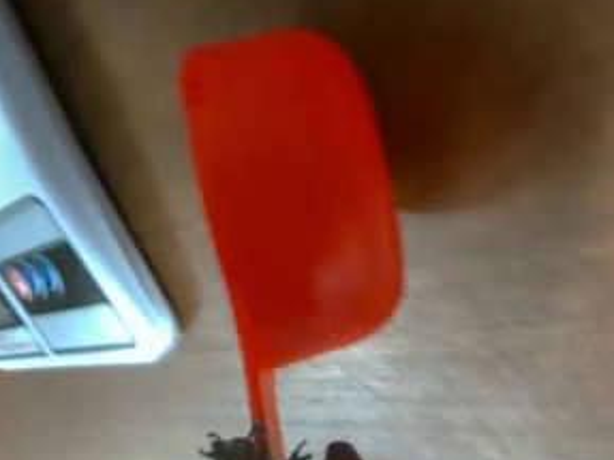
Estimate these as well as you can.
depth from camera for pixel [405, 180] 14.3 centimeters
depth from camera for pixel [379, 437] 18.4 centimeters
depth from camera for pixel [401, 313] 16.0 centimeters
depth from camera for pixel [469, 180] 13.3 centimeters
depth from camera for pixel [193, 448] 25.6 centimeters
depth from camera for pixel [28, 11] 20.4 centimeters
